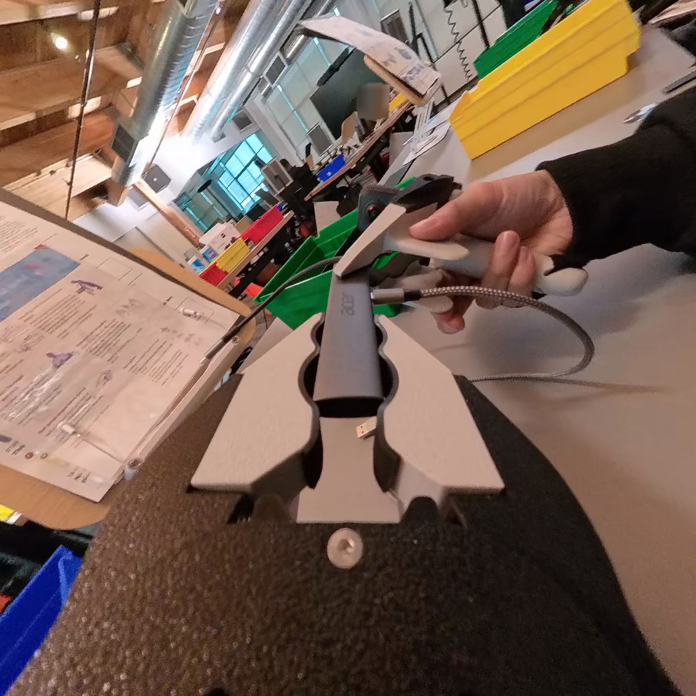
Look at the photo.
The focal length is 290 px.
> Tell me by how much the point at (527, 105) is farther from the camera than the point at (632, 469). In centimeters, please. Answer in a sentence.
Seen from the camera, the point at (527, 105) lies further off than the point at (632, 469) by about 40.8 centimetres.
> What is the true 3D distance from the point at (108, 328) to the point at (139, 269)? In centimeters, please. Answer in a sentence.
Going straight from the point at (108, 328) to the point at (139, 269) covers 10.8 centimetres.
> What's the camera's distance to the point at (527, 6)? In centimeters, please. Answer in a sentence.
The camera's distance to the point at (527, 6) comes out to 223.8 centimetres.
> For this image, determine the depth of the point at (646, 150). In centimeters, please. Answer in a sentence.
The point at (646, 150) has a depth from the camera of 18.5 centimetres.
